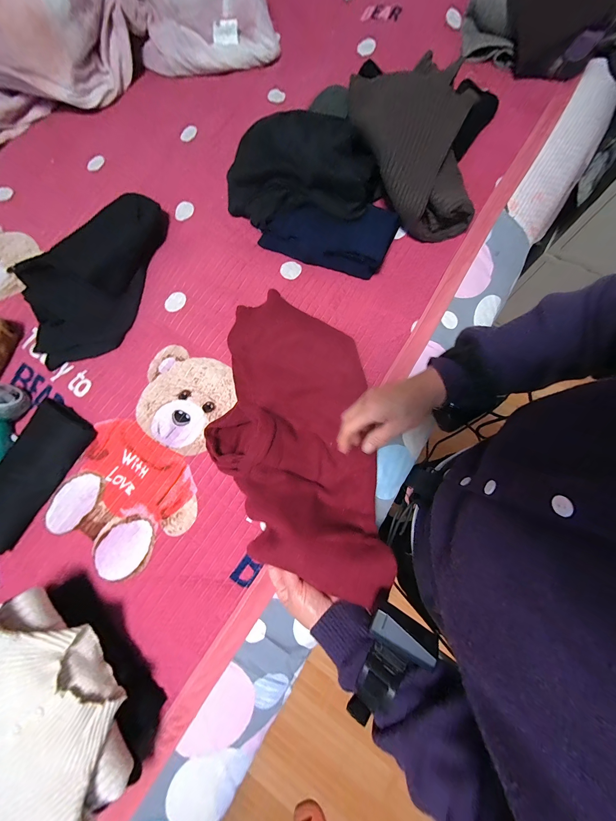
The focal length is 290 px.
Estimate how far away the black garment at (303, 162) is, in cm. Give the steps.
Opposite edges: (226, 178), (380, 178)
Physical span ≈ 29.5 cm
Span in the image = 380 - 226 = 154 px
Depth = focal length × physical span / span in the image = 290 × 29.5 / 154 = 55.6 cm
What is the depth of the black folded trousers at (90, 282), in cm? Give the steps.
Opposite edges: (30, 307), (168, 216)
Physical span ≈ 33.6 cm
Span in the image = √((168 - 30)² + (307 - 216)²) = 165 px
Depth = focal length × physical span / span in the image = 290 × 33.6 / 165 = 59.1 cm
